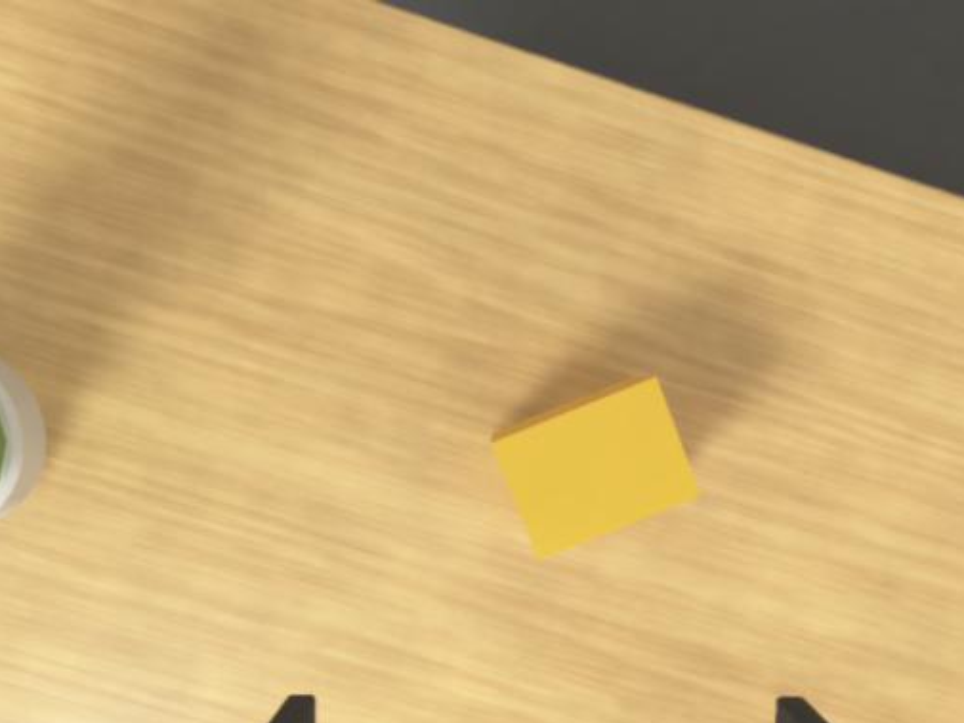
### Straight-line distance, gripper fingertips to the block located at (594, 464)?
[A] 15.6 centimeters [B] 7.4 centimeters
[A] 15.6 centimeters

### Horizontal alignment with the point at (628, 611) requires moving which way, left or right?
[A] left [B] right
[B] right

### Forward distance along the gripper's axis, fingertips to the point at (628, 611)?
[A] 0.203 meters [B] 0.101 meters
[A] 0.203 meters

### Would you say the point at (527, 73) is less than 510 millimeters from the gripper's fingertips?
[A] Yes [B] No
[A] Yes

